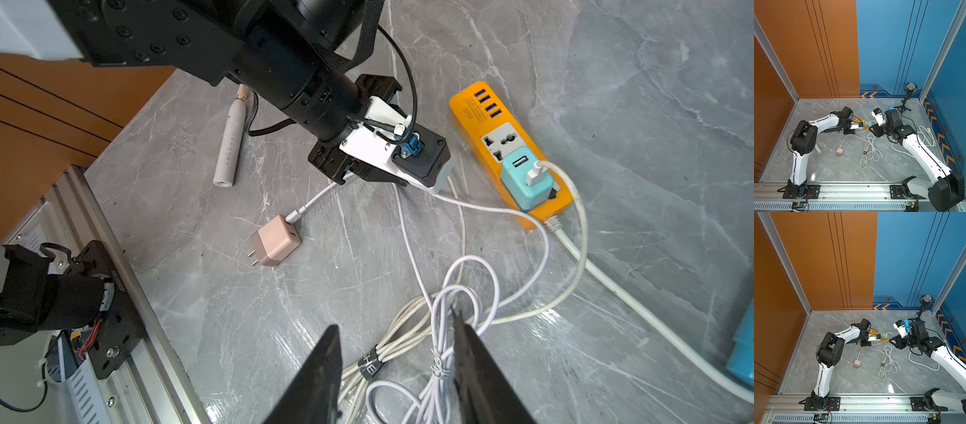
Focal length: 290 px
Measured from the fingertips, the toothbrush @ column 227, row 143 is 42.7 centimetres away.
